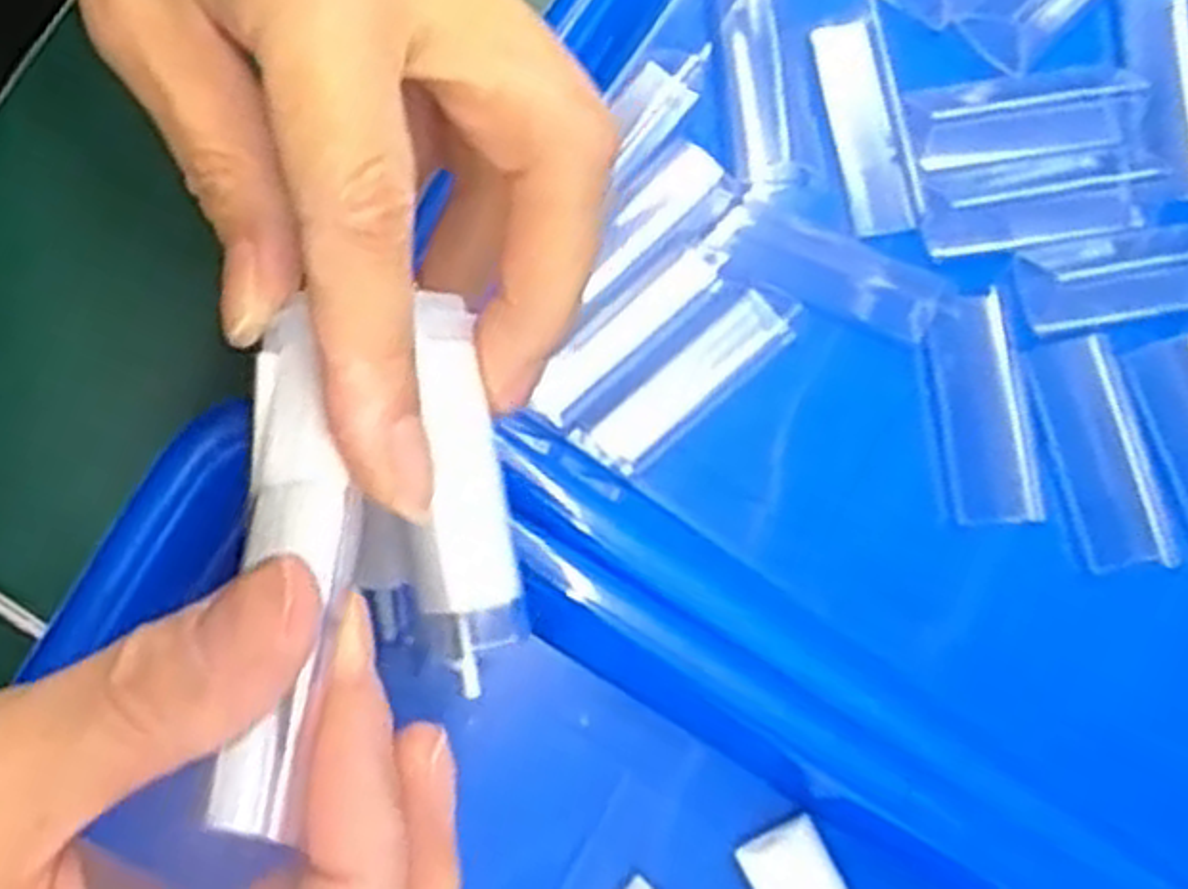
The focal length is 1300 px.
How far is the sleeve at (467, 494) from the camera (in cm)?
22.7
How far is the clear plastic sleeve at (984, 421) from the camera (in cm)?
30.2
